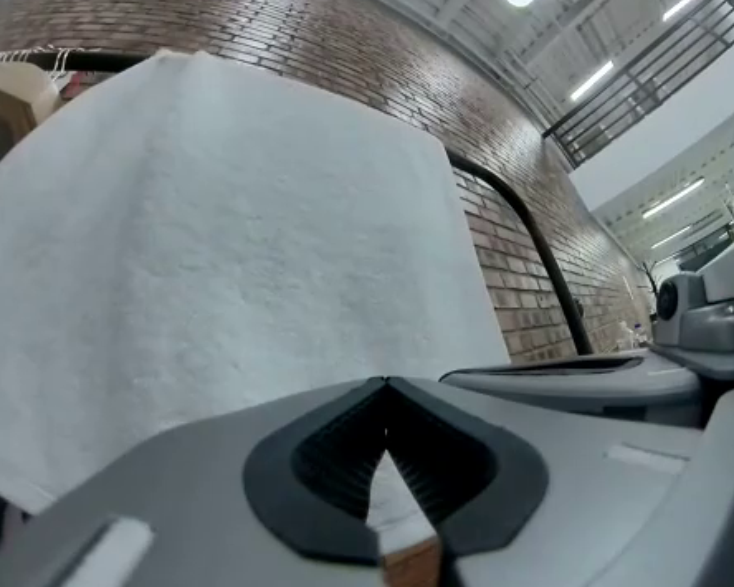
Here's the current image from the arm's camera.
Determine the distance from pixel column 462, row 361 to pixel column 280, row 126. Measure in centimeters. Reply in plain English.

Between pixel column 462, row 361 and pixel column 280, row 126, the distance is 26.7 cm.

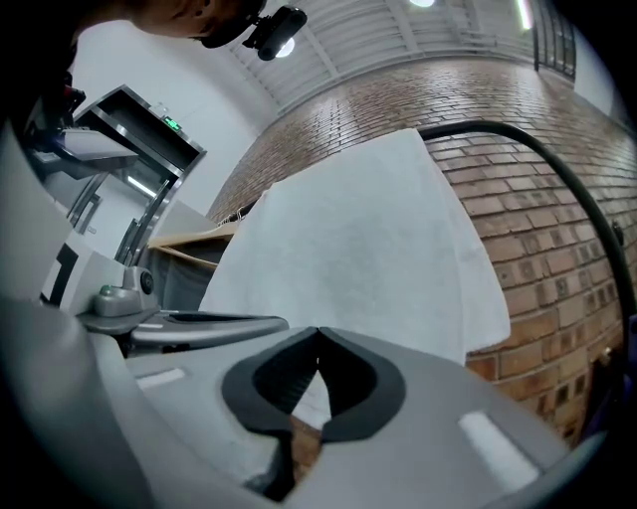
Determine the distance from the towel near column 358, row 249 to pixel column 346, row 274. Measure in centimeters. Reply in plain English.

Between the towel near column 358, row 249 and pixel column 346, row 274, the distance is 3.5 cm.

